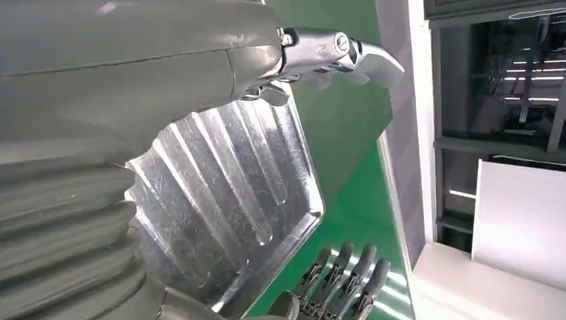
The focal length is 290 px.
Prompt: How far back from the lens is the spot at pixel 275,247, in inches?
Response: 13.3 in

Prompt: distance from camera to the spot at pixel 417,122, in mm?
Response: 2343 mm

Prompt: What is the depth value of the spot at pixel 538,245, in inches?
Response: 78.3 in

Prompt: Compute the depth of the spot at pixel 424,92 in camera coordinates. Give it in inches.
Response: 88.0 in

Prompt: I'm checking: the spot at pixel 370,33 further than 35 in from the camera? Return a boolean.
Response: false

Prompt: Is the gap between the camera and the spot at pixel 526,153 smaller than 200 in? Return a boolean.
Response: true

